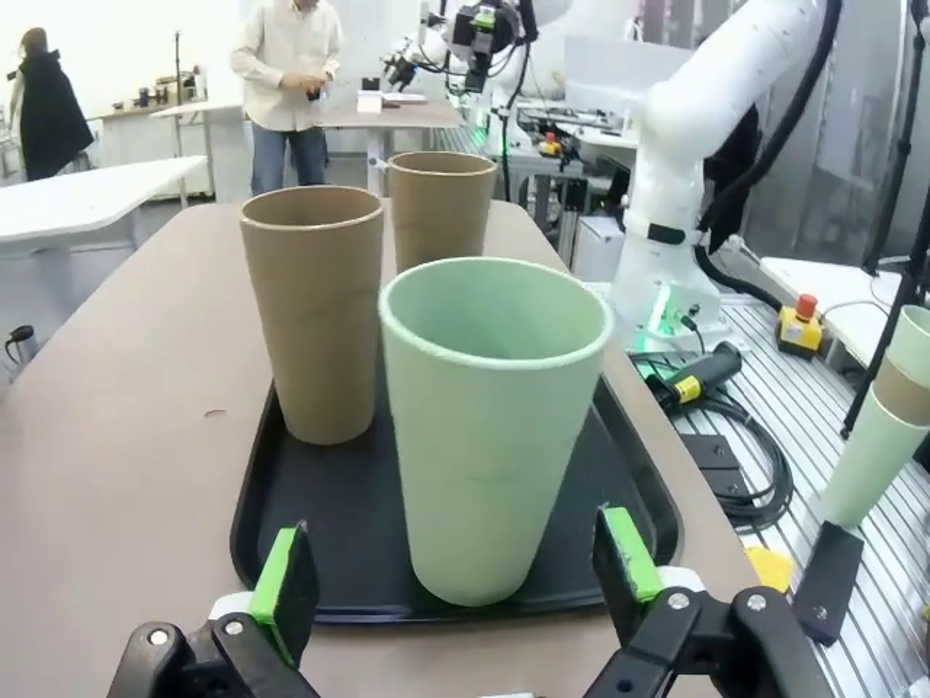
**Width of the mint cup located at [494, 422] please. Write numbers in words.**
Seven centimetres.

